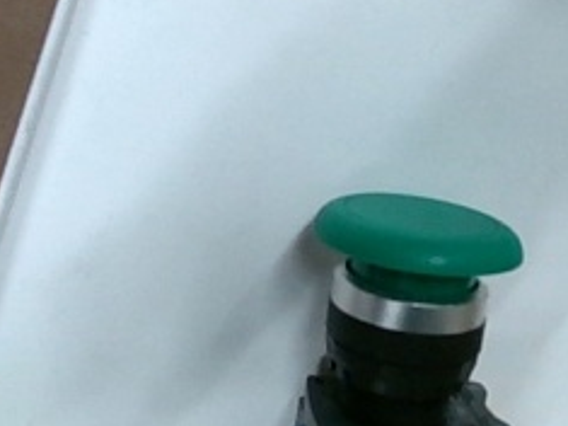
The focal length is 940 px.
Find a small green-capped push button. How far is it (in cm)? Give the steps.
Location: (416, 248)
Opposite edges: (315, 229), (512, 268)
Apparent span = sqrt((512 - 315)**2 + (268 - 229)**2) = 201 px
True span ~ 3.4 cm
Distance = focal length * true span / apparent span = 940 * 3.4 / 201 = 15.9 cm
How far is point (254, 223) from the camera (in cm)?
17.3
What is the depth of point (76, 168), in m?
0.17
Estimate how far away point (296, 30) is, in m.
0.17
